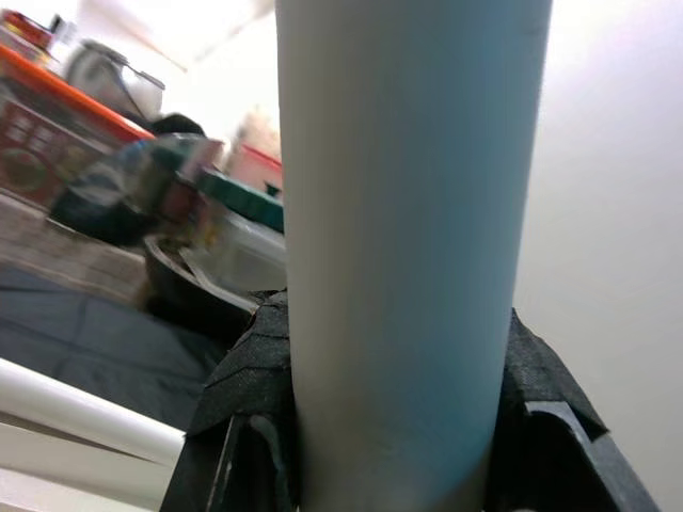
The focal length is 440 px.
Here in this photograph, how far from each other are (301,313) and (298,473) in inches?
1.05

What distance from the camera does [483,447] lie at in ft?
0.204

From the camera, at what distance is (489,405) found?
0.198 feet

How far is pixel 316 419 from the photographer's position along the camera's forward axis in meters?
0.061

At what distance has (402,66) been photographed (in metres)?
0.051

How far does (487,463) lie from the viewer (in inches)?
2.51

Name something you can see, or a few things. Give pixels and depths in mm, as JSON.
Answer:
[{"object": "leg", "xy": [406, 213], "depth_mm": 53}]

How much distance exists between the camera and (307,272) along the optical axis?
57 mm

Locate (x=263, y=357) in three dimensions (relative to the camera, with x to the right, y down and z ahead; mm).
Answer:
(-13, 16, 68)

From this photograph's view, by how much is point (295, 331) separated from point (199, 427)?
19mm

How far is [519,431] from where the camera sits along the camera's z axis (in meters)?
0.061

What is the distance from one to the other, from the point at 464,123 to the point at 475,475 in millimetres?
49

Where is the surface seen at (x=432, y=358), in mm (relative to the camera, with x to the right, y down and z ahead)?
(11, 13, 55)

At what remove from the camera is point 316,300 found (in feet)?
0.185
